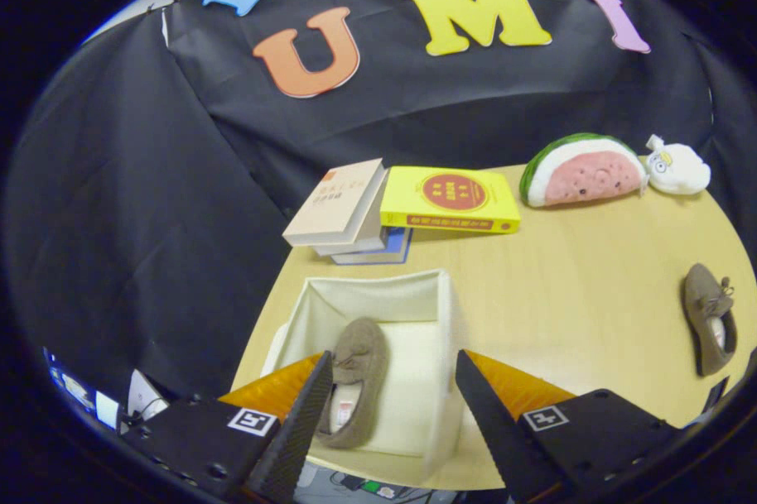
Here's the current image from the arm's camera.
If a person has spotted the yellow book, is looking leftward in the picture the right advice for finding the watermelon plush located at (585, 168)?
No.
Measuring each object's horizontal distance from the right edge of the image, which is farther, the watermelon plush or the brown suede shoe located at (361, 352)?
The brown suede shoe.
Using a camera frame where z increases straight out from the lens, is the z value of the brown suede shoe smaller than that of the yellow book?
Yes.
